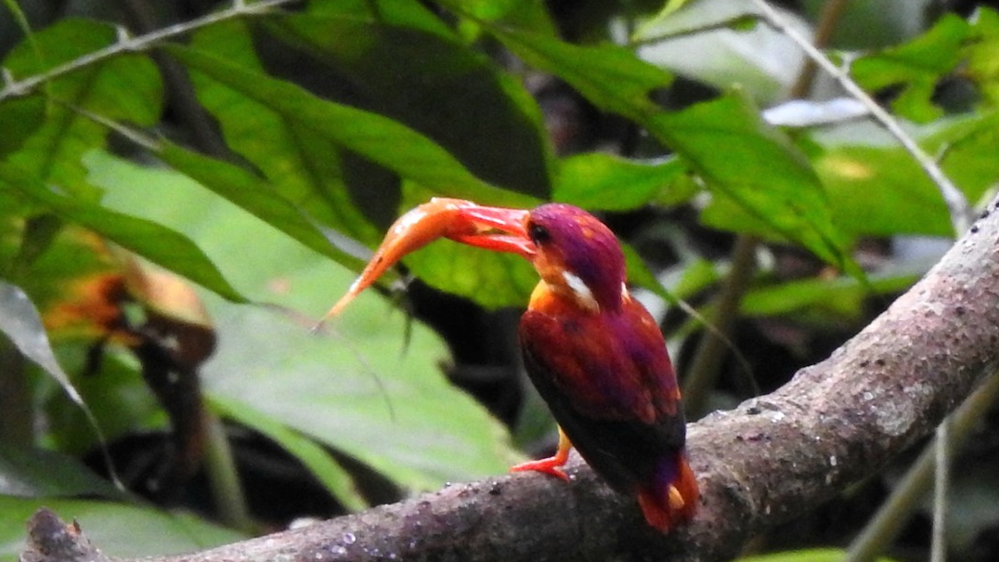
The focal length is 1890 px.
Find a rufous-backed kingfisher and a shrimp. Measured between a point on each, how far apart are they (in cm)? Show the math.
Rufous-backed kingfisher: at (575, 346), depth ≈ 52.2 cm
Shrimp: at (437, 228), depth ≈ 54.4 cm
Offset across the image ≈ 5.2 cm
Depth offset = 54.4 − 52.2 = 2.2 cm
Straight-line distance = √(offset across the image² + depth offset²) = √(5.2² + 2.2²) = 5.6 cm
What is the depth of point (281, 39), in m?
0.673
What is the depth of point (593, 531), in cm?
50.4
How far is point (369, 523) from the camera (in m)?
0.481
